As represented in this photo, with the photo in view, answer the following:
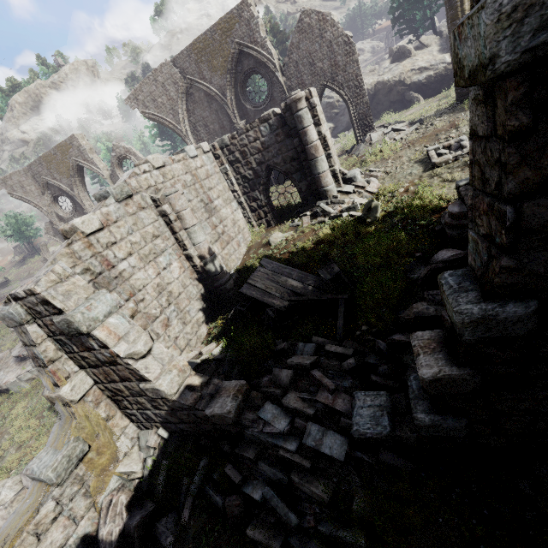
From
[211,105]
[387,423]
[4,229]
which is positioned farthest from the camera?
[4,229]

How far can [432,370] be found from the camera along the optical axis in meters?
3.36

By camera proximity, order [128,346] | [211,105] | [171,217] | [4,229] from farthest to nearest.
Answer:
1. [4,229]
2. [211,105]
3. [171,217]
4. [128,346]

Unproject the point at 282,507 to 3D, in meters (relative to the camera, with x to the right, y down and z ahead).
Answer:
(0.15, 3.79, 4.45)

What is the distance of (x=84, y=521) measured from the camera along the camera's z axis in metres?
5.59

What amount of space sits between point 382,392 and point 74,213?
2919 cm

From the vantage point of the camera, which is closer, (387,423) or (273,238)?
(387,423)

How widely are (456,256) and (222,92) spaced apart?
17582 millimetres

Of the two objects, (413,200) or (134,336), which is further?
(413,200)

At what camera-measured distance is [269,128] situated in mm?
11672

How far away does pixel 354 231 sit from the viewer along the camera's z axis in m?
9.80

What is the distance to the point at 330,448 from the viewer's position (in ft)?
15.2

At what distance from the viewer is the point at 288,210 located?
14359 mm

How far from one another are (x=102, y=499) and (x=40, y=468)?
1495 mm

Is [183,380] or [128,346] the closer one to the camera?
[128,346]

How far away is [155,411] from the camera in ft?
20.2

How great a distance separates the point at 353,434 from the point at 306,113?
35.3 ft

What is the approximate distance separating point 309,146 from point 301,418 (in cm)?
995

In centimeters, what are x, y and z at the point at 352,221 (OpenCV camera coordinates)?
(301, -203, 1054)

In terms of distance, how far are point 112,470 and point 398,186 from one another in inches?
491

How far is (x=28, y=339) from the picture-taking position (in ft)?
18.1

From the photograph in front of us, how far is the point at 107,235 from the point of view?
7285 millimetres

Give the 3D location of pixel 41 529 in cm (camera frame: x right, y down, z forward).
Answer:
(-424, 466, 500)
